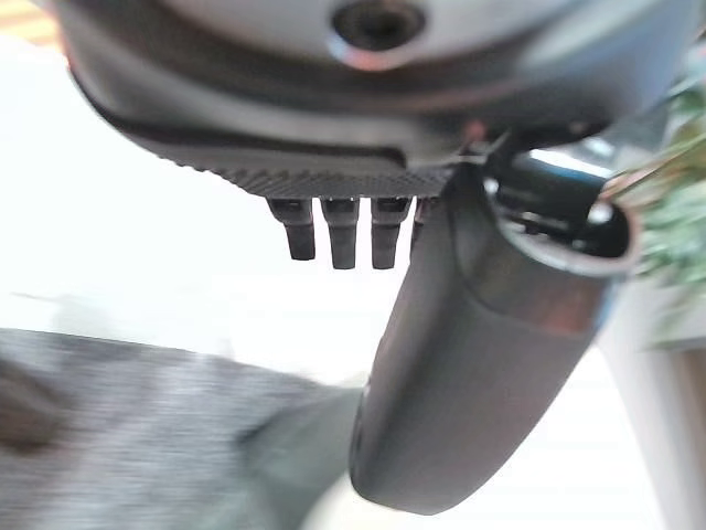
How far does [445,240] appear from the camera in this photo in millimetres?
55

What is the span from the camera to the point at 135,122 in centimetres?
5.3

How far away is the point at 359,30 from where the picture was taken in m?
0.042

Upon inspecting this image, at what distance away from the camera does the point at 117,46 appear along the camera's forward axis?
43 millimetres

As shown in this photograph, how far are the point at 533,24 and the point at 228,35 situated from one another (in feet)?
0.120

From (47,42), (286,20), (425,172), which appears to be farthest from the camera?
(47,42)

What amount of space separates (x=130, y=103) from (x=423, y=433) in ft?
0.252

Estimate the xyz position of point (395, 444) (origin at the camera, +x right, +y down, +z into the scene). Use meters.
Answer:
(0.006, 0.036, 0.073)

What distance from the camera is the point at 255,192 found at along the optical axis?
0.077 m

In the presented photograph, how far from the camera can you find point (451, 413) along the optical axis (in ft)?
0.208

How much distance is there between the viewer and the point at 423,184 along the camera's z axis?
69mm

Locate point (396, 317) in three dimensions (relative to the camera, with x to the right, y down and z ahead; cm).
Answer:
(0.6, 0.8, 7.1)

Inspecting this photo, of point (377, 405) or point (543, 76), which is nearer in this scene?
point (543, 76)

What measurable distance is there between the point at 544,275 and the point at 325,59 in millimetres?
41

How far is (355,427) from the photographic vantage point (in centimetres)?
8.8

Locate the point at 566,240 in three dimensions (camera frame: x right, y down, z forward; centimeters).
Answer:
(3.2, -0.6, 5.4)

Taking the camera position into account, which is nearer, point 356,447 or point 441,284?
point 441,284

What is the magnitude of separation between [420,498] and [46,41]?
0.664m

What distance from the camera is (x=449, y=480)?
0.255 feet

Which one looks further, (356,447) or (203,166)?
(356,447)

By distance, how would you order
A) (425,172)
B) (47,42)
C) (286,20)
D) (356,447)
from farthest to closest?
1. (47,42)
2. (356,447)
3. (425,172)
4. (286,20)

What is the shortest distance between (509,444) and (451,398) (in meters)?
0.019
